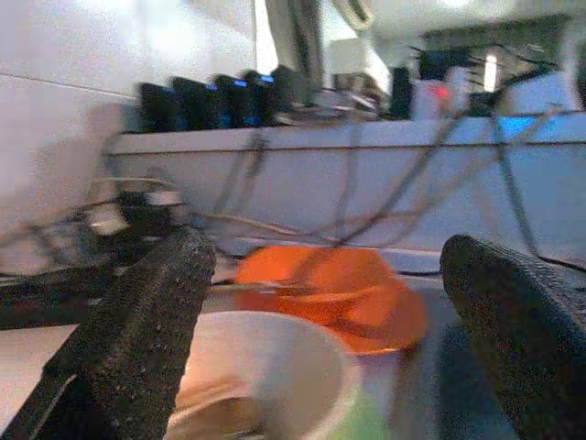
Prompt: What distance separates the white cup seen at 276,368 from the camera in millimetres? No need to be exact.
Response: 278 mm

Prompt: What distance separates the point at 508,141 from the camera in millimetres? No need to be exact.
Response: 477 mm

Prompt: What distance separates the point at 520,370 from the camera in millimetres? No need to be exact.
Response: 69 mm

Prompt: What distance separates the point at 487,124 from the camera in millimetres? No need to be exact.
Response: 480 mm

